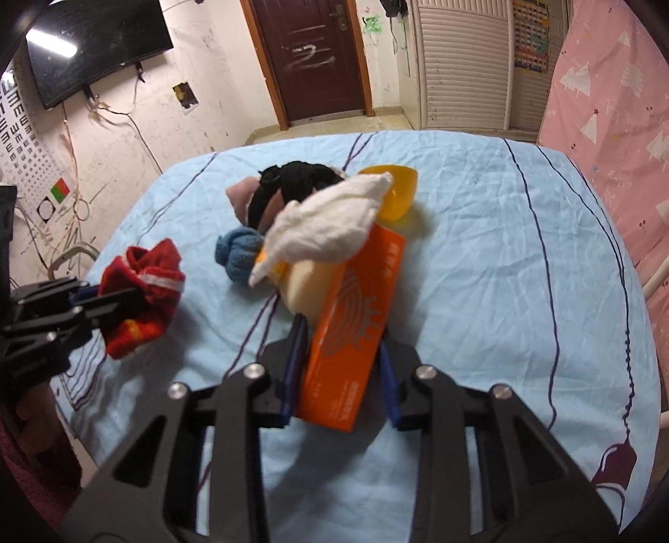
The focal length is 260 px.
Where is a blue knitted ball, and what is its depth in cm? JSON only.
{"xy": [238, 251], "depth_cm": 14.6}
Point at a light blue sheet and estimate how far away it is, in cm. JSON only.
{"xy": [481, 251], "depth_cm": 14.6}
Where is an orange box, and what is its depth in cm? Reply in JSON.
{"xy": [356, 326], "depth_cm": 9.9}
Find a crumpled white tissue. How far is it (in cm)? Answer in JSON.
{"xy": [330, 226], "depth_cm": 10.1}
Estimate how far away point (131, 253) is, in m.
0.131
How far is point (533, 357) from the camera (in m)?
0.098
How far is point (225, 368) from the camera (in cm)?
12.5
